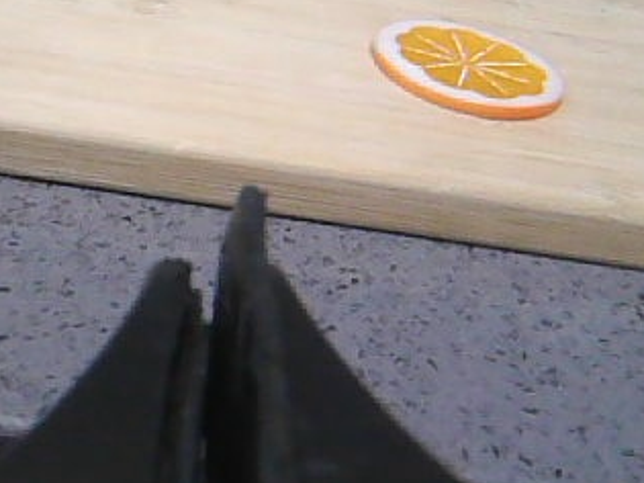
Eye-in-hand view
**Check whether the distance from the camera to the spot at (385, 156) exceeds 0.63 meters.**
Nope.

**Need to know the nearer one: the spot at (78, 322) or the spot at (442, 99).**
The spot at (78, 322).

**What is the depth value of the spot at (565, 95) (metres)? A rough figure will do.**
About 0.31 meters.

